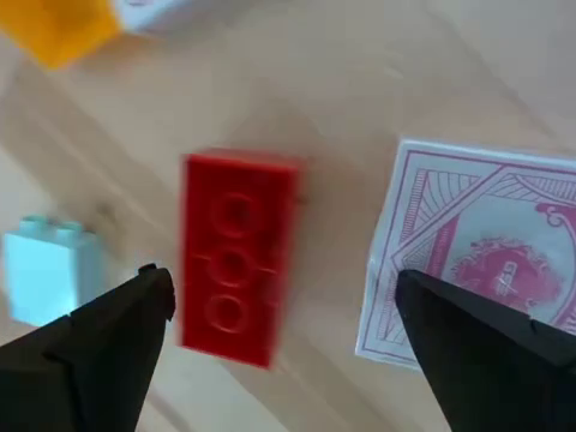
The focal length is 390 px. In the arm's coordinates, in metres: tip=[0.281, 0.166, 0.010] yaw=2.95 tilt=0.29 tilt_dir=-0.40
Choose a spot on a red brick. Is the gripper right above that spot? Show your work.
Red brick: at (234, 270)
Spot straight below the gripper: (300, 253)
Offset right in the picture: about -0.016 m
Offset up in the picture: about 0.000 m
Picture right, in the arm's axes = (cos(yaw), sin(yaw)) = (cos(2.95), sin(2.95)) = (-0.982, 0.190)
Picture up, in the arm's axes = (-sin(yaw), cos(yaw)) = (-0.190, -0.982)
Move = offset right * picture right + offset up * picture up = -0.016 * (-0.982, 0.190) + 0.000 * (-0.190, -0.982) = (0.016, -0.003) m
Goal = tip + move = (0.281, 0.166) + (0.016, -0.003) = (0.297, 0.163) m
Distance to move = sqrt(0.016^2 + (-0.003)^2) = 0.016 m
Lined up (within 0.02 m)? 0.016 < 0.02, so yes
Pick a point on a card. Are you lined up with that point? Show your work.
Card: at (501, 270)
Spot straight below the gripper: (300, 253)
Offset right in the picture: about 0.059 m
Offset up in the picture: about 0.000 m
Picture right, in the arm's axes = (cos(yaw), sin(yaw)) = (cos(2.95), sin(2.95)) = (-0.982, 0.190)
Picture up, in the arm's axes = (-sin(yaw), cos(yaw)) = (-0.190, -0.982)
Move = offset right * picture right + offset up * picture up = 0.059 * (-0.982, 0.190) + 0.000 * (-0.190, -0.982) = (-0.058, 0.011) m
Goal = tip + move = (0.281, 0.166) + (-0.058, 0.011) = (0.223, 0.177) m
Distance to move = sqrt((-0.058)^2 + 0.011^2) = 0.059 m
Lined up (within 0.02 m)? 0.059 >= 0.02, so no
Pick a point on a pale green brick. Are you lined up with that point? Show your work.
Pale green brick: at (46, 276)
Spot straight below the gripper: (300, 253)
Offset right in the picture: about -0.091 m
Offset up in the picture: about -0.014 m
Picture right, in the arm's axes = (cos(yaw), sin(yaw)) = (cos(2.95), sin(2.95)) = (-0.982, 0.190)
Picture up, in the arm's axes = (-sin(yaw), cos(yaw)) = (-0.190, -0.982)
Move = offset right * picture right + offset up * picture up = -0.091 * (-0.982, 0.190) + (-0.014) * (-0.190, -0.982) = (0.092, -0.004) m
Goal = tip + move = (0.281, 0.166) + (0.092, -0.004) = (0.373, 0.162) m
Distance to move = sqrt(0.092^2 + (-0.004)^2) = 0.092 m
Lined up (within 0.02 m)? 0.092 >= 0.02, so no
